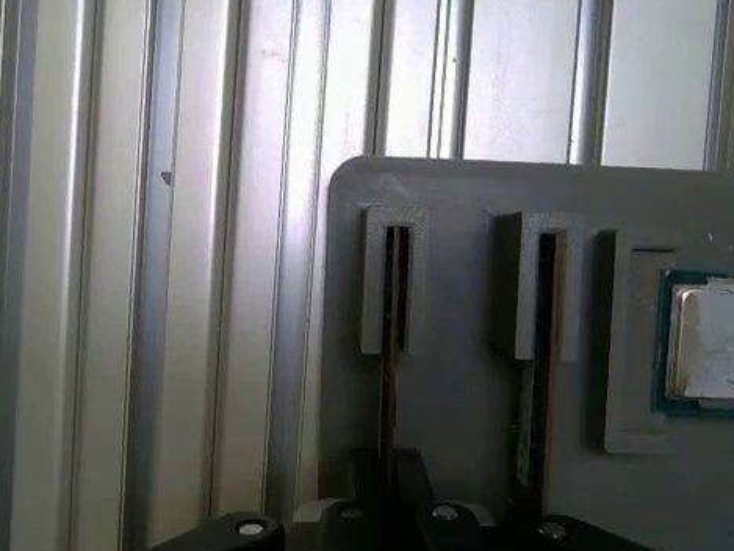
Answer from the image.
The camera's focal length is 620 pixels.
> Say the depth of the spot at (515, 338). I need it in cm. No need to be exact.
15 centimeters.
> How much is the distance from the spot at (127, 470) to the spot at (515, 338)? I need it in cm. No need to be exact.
11 centimeters.
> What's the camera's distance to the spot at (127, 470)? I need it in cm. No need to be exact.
17 centimeters.
